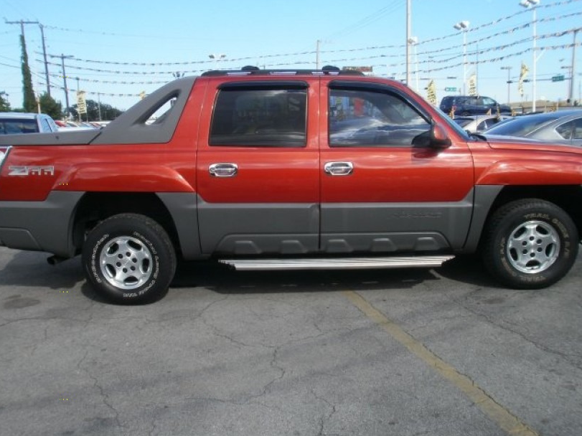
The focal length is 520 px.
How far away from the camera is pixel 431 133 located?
14.1 ft

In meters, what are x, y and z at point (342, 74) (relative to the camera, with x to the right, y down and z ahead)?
(0.46, -1.28, 4.60)

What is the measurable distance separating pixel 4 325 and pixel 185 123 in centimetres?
222

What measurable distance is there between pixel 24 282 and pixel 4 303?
2.00 ft

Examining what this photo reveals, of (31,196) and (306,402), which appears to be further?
(31,196)

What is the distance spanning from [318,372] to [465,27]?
40.2 meters

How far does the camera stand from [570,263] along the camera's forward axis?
4.70 m

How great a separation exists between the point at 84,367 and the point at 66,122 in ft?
86.3

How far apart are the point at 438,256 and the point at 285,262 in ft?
4.48

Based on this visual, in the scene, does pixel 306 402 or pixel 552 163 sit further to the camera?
pixel 552 163

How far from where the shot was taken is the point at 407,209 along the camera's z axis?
443 cm

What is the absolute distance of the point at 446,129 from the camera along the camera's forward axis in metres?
4.48

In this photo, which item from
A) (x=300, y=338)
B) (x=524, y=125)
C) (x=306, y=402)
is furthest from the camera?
(x=524, y=125)

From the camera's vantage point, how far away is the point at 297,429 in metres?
2.74

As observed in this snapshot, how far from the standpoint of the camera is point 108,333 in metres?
4.00

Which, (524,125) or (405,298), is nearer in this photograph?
(405,298)

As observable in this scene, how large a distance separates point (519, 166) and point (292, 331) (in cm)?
243

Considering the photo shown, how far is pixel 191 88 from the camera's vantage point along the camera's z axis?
14.7 ft

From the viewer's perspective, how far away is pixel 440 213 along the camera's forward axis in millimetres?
4461

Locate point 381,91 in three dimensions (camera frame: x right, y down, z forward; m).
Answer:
(0.80, -1.12, 4.55)

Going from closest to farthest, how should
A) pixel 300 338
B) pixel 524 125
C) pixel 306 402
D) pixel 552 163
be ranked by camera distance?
1. pixel 306 402
2. pixel 300 338
3. pixel 552 163
4. pixel 524 125

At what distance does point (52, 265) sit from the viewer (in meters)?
5.88

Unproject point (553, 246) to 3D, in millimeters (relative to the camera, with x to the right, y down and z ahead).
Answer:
(2351, 252, 4662)
